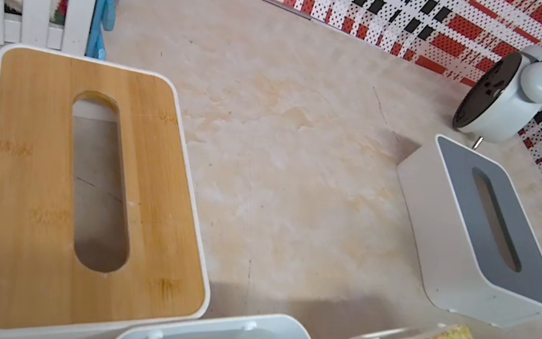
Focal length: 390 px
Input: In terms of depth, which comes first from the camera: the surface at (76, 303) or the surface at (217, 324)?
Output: The surface at (76, 303).
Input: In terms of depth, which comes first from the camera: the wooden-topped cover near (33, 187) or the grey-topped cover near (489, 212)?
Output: The wooden-topped cover.
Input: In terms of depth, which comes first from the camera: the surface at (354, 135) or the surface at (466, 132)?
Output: The surface at (354, 135).
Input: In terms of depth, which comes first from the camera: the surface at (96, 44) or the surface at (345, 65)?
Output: The surface at (96, 44).
